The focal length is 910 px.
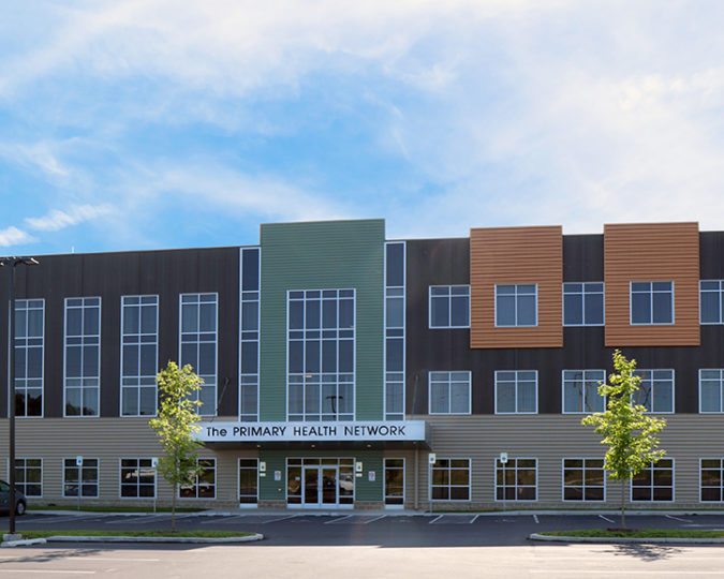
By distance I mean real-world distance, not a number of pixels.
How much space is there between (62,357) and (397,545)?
85.3 ft

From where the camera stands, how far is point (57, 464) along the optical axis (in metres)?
45.1

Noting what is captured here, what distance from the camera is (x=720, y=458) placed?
39.9 m

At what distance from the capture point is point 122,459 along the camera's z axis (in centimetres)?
4450

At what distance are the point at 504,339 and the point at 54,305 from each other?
22.7m

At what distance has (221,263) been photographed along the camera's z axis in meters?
44.4

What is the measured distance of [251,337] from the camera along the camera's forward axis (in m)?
43.7

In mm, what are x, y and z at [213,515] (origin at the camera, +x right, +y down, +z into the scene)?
(-6439, 9821, 39438)

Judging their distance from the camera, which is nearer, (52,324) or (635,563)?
(635,563)

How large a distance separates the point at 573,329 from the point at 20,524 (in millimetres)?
24643

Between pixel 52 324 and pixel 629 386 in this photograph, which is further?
pixel 52 324

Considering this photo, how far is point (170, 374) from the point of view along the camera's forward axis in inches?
1201

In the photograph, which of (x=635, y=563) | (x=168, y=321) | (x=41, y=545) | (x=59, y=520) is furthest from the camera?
(x=168, y=321)

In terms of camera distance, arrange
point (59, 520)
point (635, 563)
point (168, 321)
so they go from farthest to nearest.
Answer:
point (168, 321)
point (59, 520)
point (635, 563)

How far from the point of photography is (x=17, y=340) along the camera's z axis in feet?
153

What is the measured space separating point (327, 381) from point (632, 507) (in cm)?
1477

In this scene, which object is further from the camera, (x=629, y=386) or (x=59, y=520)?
(x=59, y=520)

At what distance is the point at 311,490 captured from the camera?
4256 cm

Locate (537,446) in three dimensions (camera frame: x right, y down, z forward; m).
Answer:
(7.95, 7.11, 41.00)

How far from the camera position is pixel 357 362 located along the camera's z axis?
42.5m

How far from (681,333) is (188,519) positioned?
22.8m

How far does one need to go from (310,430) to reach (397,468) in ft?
15.8

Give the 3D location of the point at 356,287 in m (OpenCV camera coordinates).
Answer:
(-0.25, -0.08, 42.94)
